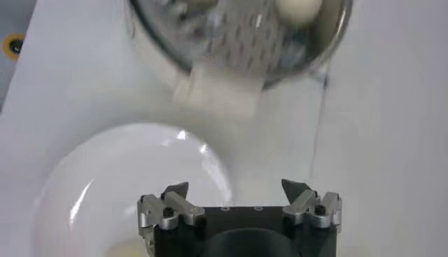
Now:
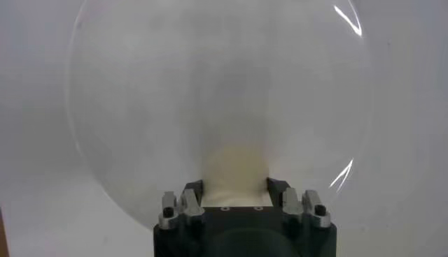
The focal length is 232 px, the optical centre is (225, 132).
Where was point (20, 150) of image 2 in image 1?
out of view
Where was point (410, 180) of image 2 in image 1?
out of view
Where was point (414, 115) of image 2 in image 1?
hidden
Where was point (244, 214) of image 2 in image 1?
on the gripper
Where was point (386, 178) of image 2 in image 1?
out of view
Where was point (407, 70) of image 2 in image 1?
hidden
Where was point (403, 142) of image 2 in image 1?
out of view
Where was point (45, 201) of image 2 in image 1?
out of view
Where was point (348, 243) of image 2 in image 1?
out of view
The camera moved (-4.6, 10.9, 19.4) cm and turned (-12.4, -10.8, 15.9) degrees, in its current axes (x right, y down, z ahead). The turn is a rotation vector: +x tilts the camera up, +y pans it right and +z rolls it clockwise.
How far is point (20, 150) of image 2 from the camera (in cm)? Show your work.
Same point in image 1: out of view, so can't triangulate
Depth by eye: about 20.4 cm
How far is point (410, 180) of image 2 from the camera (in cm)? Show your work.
Same point in image 1: out of view, so can't triangulate
Depth by eye: about 33.0 cm
